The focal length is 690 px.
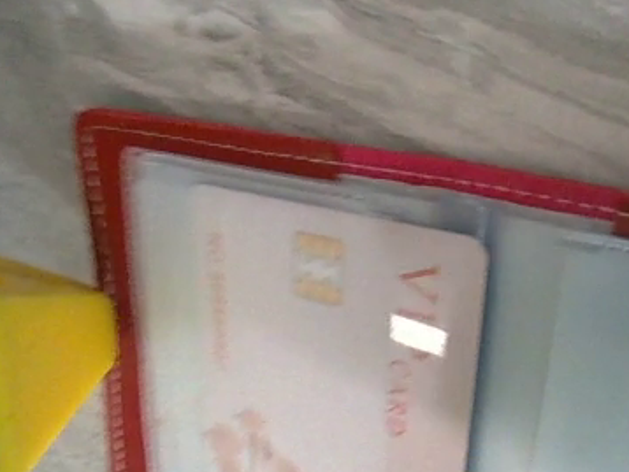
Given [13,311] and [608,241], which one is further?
[13,311]

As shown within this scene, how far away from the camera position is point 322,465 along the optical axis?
127 millimetres

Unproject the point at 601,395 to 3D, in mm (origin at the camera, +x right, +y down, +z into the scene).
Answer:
(40, 22, 92)

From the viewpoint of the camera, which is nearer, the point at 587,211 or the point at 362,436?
the point at 587,211

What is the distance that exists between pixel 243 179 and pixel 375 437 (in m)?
0.051

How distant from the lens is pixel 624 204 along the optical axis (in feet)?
0.292

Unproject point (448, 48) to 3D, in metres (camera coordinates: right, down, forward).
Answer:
(0.019, -0.027, 0.098)

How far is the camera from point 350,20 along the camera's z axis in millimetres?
105

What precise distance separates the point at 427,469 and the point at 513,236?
0.144 ft

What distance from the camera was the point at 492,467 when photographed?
107mm

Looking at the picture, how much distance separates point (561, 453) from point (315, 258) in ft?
0.162

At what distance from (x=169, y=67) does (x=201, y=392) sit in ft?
0.211

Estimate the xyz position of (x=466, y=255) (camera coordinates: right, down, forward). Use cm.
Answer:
(2.3, 0.3, 10.1)

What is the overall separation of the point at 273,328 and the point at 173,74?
49 mm

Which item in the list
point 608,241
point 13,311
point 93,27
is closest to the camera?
point 608,241

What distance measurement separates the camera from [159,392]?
0.495ft

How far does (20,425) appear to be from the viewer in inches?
4.47

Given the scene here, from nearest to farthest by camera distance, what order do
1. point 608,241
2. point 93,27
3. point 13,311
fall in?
point 608,241, point 13,311, point 93,27

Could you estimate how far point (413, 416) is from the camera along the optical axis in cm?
11.2

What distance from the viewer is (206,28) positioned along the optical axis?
0.394 ft

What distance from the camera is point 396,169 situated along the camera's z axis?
106 millimetres

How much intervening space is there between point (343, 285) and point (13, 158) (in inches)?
3.52
